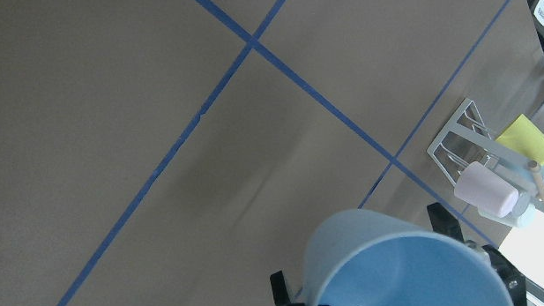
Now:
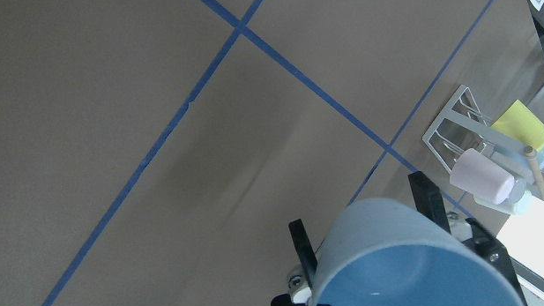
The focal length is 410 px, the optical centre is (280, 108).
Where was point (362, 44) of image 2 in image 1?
[370, 58]
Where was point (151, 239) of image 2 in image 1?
[160, 248]
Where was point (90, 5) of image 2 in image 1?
[109, 21]
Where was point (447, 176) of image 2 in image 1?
[451, 189]
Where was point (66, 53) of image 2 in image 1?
[84, 67]
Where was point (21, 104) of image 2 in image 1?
[40, 116]
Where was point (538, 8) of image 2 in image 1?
[542, 22]
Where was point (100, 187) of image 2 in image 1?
[112, 196]
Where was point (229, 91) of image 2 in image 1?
[240, 103]
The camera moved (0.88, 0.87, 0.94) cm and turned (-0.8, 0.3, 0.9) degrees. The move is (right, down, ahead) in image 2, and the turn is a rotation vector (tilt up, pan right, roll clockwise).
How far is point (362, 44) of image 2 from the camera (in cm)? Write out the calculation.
In image 1: (370, 58)
Lens distortion: small
Without the rotation = (370, 58) rotated by (0.8, -0.3, -0.9) degrees = (367, 51)
Shift in y = 51 − 44 = 7 px, too small to triangulate
Estimated depth ≈ 58.2 cm
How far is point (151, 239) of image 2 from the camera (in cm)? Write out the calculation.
In image 1: (160, 248)
Lens distortion: small
Without the rotation = (160, 248) rotated by (0.8, -0.3, -0.9) degrees = (160, 244)
Shift in x = 160 − 151 = 9 px, too small to triangulate
Estimated depth ≈ 50.1 cm
